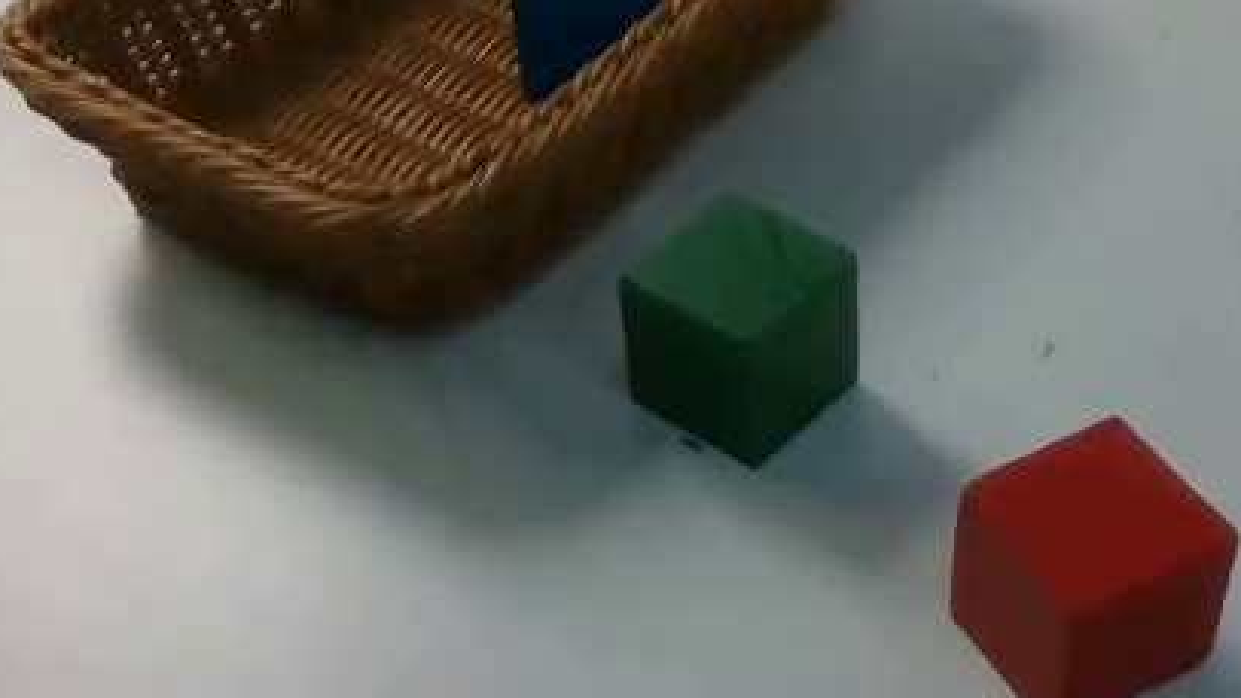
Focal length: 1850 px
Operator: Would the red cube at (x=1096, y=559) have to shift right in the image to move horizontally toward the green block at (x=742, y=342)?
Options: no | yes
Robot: no
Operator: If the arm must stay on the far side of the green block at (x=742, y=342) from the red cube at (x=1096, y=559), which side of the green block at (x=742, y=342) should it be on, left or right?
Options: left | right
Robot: left
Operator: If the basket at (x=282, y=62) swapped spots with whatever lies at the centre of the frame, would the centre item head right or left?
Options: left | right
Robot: left
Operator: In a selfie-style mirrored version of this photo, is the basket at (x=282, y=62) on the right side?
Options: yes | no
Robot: yes
